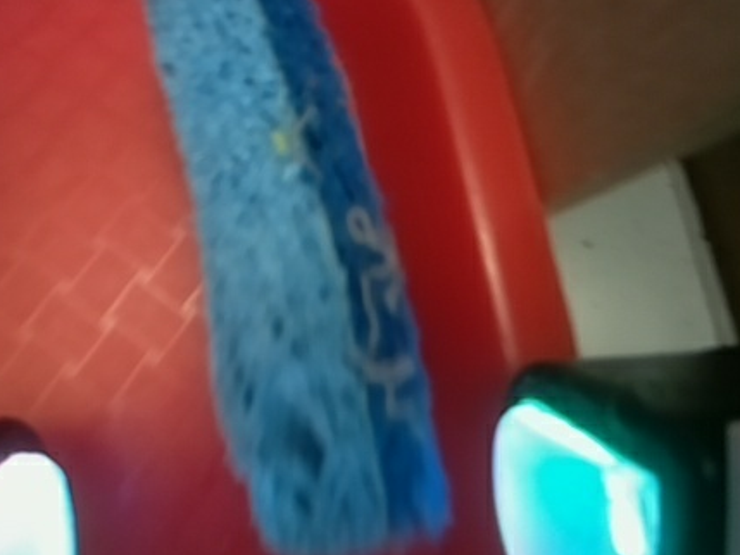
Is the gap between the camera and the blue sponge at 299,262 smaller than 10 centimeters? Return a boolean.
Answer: true
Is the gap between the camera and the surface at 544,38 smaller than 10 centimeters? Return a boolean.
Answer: true
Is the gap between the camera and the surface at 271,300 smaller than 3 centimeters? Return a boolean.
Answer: false
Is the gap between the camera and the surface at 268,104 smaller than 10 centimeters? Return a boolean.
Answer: true
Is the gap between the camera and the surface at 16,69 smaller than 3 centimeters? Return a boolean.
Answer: false
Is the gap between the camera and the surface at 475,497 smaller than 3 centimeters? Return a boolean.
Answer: false
